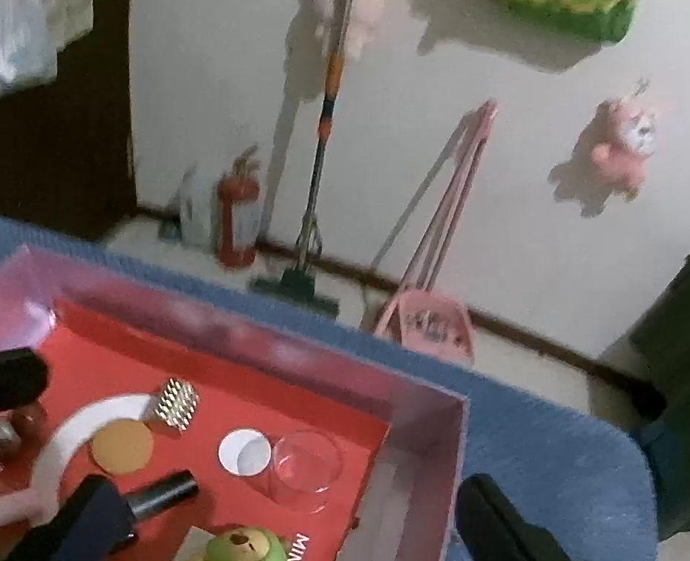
Prompt: Estimate depth: pixel (530, 444).
A. 48.0 centimetres B. 31.1 centimetres
Response: B. 31.1 centimetres

Prompt: Estimate depth: pixel (217, 119).
A. 330.7 centimetres B. 206.9 centimetres C. 129.5 centimetres
Response: C. 129.5 centimetres

Prompt: Estimate depth: pixel (482, 2).
A. 92.2 centimetres B. 180.9 centimetres C. 23.9 centimetres D. 47.0 centimetres
Response: A. 92.2 centimetres

Prompt: Estimate depth: pixel (380, 111).
A. 242.0 centimetres B. 116.9 centimetres C. 501.2 centimetres
Response: B. 116.9 centimetres

Prompt: Estimate depth: pixel (507, 59).
A. 99.2 centimetres B. 214.2 centimetres C. 462.3 centimetres D. 46.0 centimetres
Response: A. 99.2 centimetres

